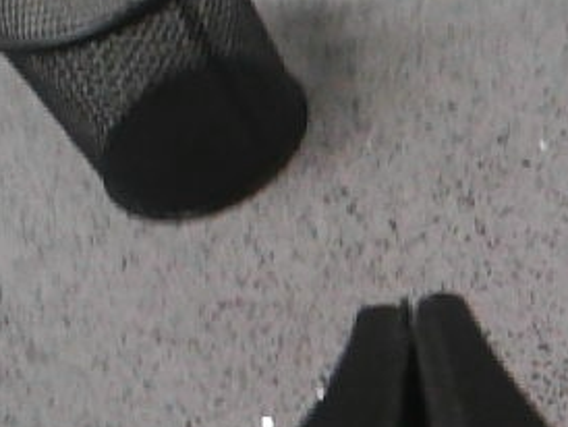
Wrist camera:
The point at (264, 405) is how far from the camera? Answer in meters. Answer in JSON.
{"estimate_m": 0.316}
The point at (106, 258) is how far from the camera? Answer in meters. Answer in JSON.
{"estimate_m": 0.373}
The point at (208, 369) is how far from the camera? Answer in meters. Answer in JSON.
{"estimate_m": 0.330}
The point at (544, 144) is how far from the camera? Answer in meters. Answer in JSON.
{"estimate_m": 0.336}
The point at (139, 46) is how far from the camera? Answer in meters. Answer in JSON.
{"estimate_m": 0.309}
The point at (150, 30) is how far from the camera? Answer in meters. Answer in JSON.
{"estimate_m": 0.306}
